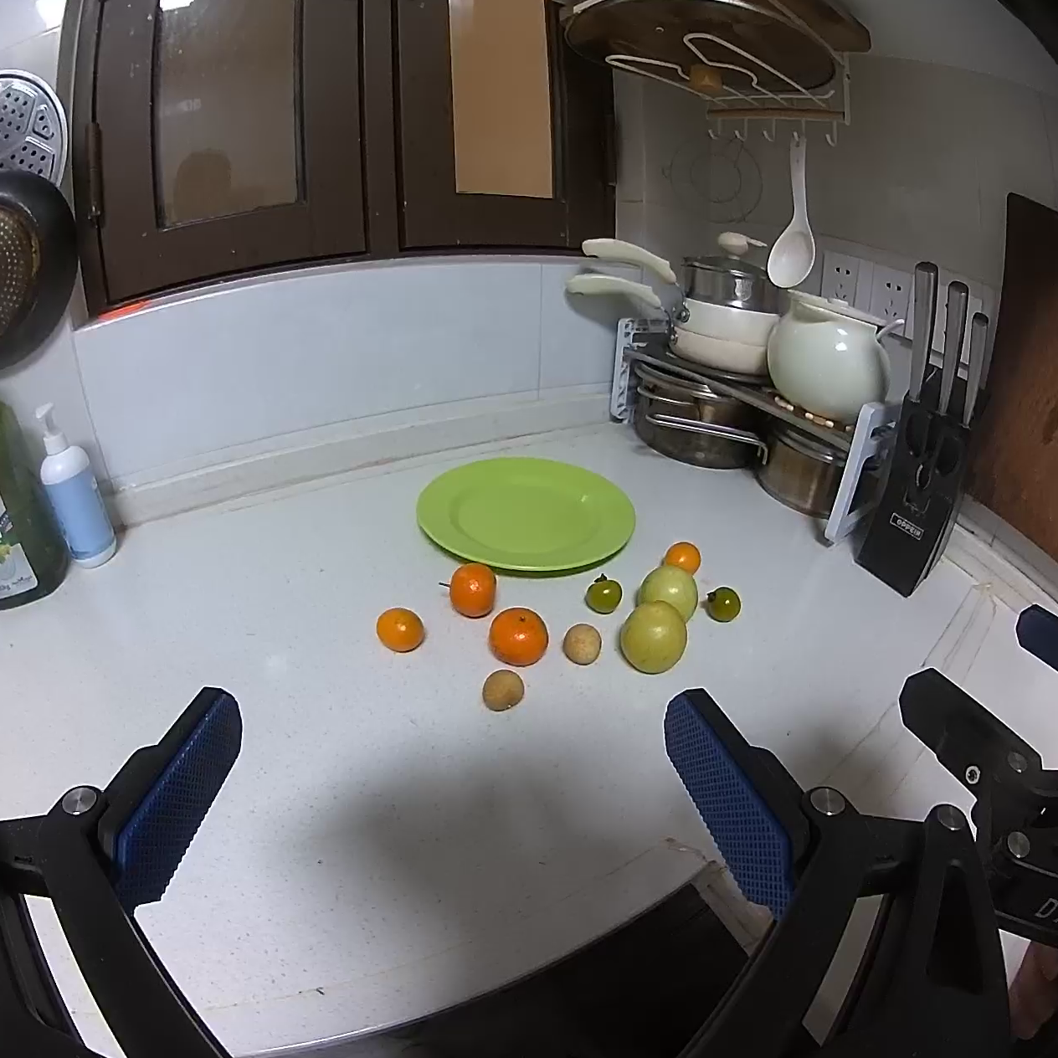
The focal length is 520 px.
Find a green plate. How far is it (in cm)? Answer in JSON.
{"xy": [526, 514], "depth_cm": 53.8}
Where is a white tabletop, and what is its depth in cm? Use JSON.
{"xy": [292, 815], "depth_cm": 26.6}
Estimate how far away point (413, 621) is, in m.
0.377
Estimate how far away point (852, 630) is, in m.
0.369
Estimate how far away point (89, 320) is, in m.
0.459
